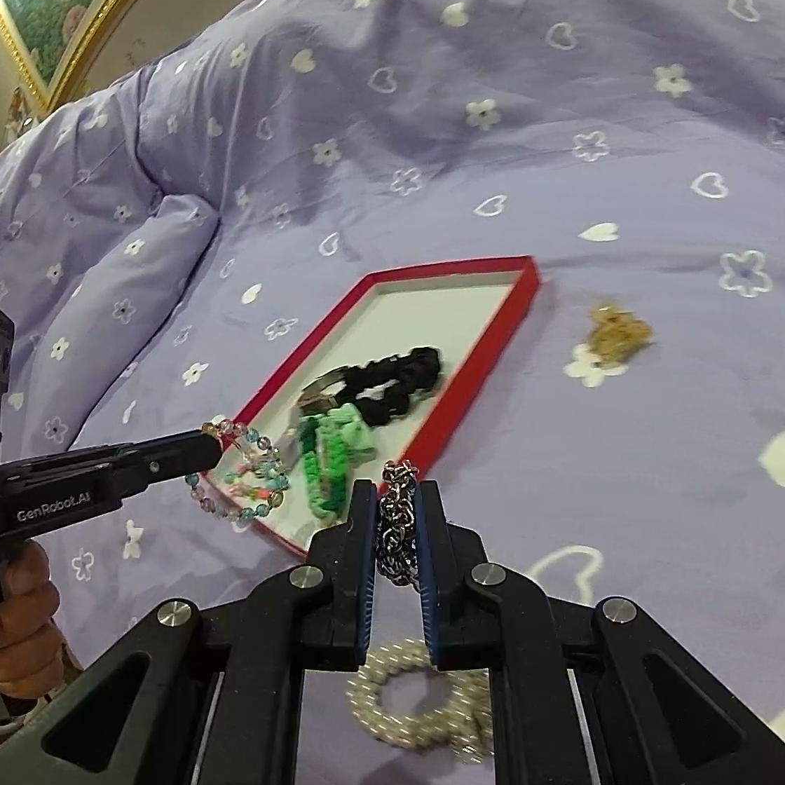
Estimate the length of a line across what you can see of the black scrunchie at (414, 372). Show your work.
True size ≈ 8.2 cm
Opposite edges: (339, 404), (439, 374)
Apparent size = √((439 - 339)² + (404 - 374)²) = 104 px
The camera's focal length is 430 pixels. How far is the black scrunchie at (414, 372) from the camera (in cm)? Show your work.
Depth = focal length · true size / apparent size = 430 · 8.2 / 104 = 33.9 cm
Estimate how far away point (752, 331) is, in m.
0.212
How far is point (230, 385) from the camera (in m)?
0.480
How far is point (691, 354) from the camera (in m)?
0.231
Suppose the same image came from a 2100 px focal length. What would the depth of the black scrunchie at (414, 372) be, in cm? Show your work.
Depth = focal length · true size / apparent size = 2100 · 8.2 / 104 = 165.6 cm
